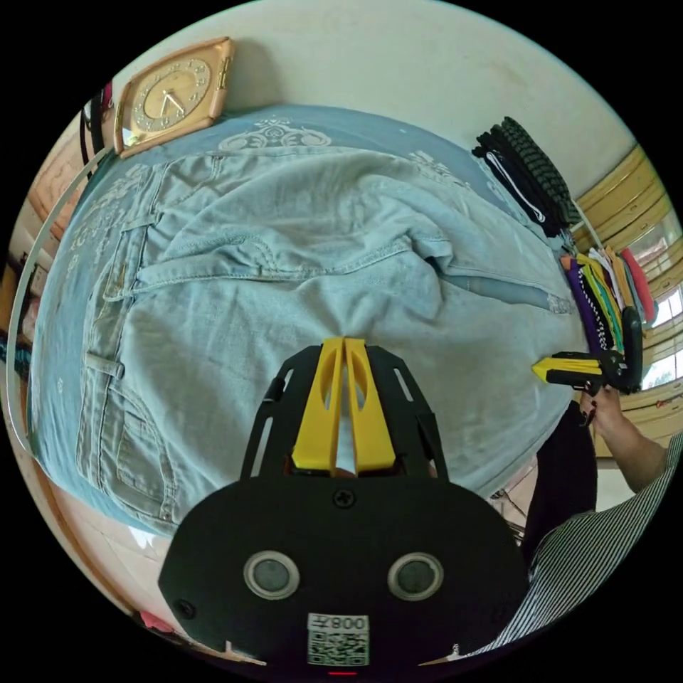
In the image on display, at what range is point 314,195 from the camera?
0.254 m

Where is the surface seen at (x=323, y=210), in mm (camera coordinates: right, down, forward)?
(-30, -201, 254)

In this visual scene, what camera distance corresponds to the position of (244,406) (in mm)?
150

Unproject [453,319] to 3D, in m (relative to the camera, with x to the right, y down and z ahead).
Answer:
(0.146, -0.037, 0.243)

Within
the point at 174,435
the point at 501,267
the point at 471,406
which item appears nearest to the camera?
the point at 174,435

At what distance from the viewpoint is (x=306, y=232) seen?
0.767 feet

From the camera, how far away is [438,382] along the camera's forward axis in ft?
0.691

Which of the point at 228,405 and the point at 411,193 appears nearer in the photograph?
the point at 228,405

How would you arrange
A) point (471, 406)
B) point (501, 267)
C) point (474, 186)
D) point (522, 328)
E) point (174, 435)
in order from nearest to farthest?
point (174, 435) < point (471, 406) < point (522, 328) < point (501, 267) < point (474, 186)

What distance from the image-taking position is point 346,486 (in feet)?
0.164

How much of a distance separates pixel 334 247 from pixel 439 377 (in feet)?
0.652

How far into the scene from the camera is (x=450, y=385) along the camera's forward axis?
212 millimetres

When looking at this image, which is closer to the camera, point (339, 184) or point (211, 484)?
point (211, 484)

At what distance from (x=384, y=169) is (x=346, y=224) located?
0.710 ft

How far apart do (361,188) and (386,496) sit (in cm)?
39.3

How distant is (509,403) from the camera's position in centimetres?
21.6

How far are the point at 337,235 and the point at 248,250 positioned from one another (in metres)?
0.118

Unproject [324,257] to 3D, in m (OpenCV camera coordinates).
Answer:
(-0.023, -0.107, 0.223)

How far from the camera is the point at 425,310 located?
234 mm

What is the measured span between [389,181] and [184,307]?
394mm

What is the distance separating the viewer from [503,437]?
0.668 ft

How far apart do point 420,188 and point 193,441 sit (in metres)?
0.537

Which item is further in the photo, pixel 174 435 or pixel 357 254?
pixel 357 254
